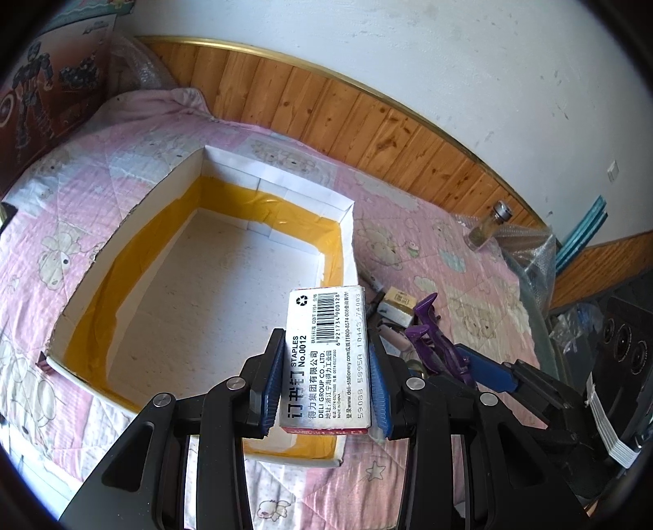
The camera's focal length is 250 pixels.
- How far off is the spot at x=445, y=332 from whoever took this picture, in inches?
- The camera is 16.8 inches from the spot at x=445, y=332.
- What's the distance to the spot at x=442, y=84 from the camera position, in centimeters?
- About 46.9 centimeters.
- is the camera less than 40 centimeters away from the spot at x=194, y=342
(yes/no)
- yes
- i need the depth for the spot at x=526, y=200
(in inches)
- Its depth is about 27.2 inches.
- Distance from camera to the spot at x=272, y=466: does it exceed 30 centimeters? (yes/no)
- no
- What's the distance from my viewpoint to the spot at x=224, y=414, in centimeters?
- Roughly 6.2 centimeters from the viewpoint.
